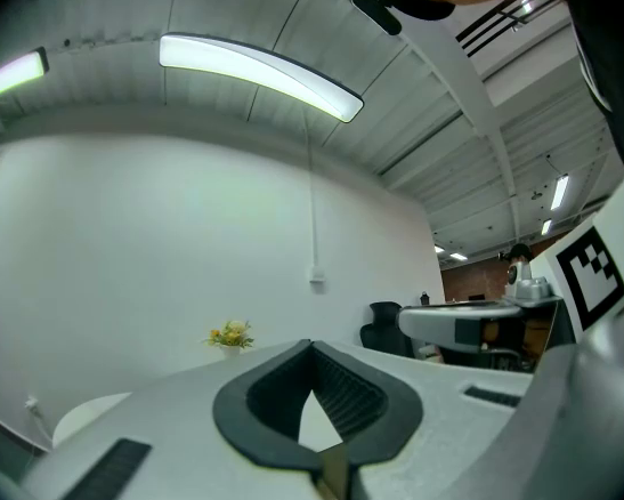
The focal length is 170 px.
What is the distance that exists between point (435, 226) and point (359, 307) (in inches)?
122.58

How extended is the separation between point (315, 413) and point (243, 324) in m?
0.55

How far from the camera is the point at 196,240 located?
788 mm

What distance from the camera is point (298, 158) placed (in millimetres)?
1345

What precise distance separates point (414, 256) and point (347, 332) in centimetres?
120.6

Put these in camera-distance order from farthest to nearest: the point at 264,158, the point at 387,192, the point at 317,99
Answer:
the point at 387,192, the point at 264,158, the point at 317,99

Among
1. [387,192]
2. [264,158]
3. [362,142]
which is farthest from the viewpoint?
[387,192]

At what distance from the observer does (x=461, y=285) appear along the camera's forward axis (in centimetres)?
403.4

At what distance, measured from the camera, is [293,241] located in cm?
105.1

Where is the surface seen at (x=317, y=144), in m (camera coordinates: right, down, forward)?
(0.055, -1.044, 1.557)

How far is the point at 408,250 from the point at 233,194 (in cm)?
167.1

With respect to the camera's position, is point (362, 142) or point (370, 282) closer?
point (370, 282)

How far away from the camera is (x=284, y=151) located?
1.30 metres

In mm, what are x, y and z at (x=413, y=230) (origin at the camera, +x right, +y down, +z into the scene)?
(1203, -247, 1864)

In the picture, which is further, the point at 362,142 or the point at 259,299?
the point at 362,142

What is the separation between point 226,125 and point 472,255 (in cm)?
616.6

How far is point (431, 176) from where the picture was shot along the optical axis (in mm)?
1865

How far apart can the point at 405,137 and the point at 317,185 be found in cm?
106.7

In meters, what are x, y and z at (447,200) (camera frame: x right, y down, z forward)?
(2.157, -0.816, 2.281)

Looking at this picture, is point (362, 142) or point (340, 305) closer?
point (340, 305)

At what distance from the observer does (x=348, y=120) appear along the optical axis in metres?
0.96

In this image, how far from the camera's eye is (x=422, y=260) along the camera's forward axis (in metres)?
1.74

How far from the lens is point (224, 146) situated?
1048 mm
